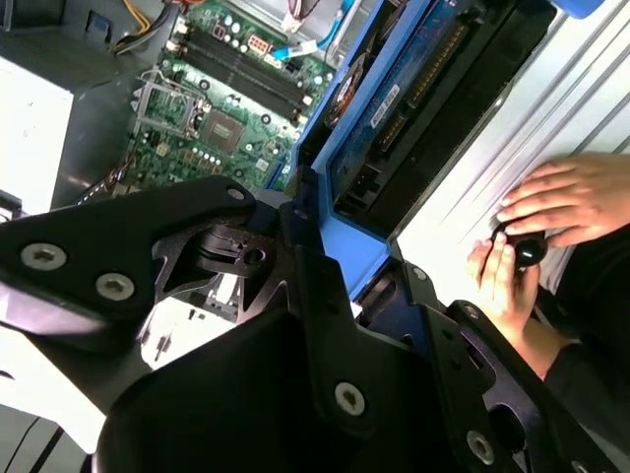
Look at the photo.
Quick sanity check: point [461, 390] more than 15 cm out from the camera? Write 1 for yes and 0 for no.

0

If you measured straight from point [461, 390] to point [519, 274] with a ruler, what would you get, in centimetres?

47.5 cm.

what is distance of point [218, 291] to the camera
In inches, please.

17.3 in.

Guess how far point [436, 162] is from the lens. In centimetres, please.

12.9 cm.

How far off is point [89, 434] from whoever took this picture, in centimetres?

6.4 cm.

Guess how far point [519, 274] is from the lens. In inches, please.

19.5 in.

